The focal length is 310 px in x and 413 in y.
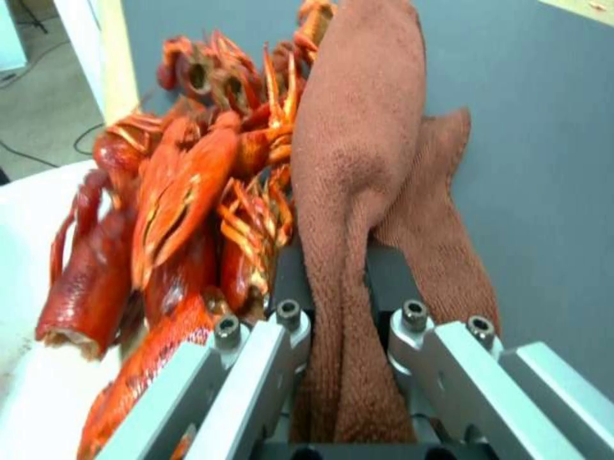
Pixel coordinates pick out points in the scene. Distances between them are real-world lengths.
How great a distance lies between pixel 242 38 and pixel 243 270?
0.223 metres

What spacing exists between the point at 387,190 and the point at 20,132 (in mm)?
2282

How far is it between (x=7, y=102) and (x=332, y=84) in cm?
257.8

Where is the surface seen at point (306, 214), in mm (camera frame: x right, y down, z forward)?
(-1, -5, 114)

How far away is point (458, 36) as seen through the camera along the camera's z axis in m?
0.290

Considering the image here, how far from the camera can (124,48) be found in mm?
300

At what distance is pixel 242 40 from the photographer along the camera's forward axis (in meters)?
0.294

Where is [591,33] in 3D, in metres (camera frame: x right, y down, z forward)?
(0.258, -0.135, 0.282)

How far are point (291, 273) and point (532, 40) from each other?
0.993 feet

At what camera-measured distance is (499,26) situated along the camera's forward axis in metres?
0.297

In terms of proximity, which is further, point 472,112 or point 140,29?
point 140,29

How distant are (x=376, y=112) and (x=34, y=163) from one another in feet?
6.551

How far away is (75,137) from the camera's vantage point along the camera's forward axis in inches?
65.76

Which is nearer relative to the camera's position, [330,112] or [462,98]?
[330,112]

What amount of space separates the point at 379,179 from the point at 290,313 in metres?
0.059

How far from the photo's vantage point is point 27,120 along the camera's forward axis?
1770mm

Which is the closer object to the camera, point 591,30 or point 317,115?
point 317,115

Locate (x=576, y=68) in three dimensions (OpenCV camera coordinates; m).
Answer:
(0.215, -0.099, 0.248)

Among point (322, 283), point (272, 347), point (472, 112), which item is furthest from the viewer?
point (472, 112)

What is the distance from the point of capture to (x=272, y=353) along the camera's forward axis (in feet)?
0.248

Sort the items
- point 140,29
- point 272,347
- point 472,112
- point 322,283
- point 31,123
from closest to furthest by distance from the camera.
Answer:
point 272,347, point 322,283, point 472,112, point 140,29, point 31,123

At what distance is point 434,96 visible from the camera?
0.774 feet

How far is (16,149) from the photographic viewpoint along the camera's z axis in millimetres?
1615
